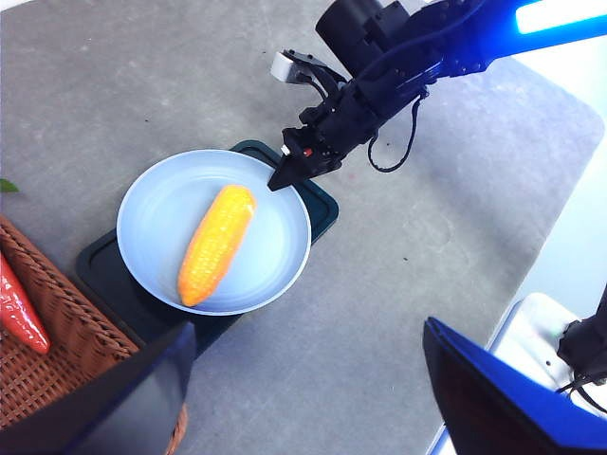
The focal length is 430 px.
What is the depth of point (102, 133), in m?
0.547
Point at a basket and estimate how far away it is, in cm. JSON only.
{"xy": [87, 343], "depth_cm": 36.7}
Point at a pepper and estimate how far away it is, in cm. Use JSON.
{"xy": [20, 319], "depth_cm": 37.5}
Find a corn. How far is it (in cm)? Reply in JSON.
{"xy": [218, 237], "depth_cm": 43.9}
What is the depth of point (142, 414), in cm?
9.3
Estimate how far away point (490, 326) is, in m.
0.505
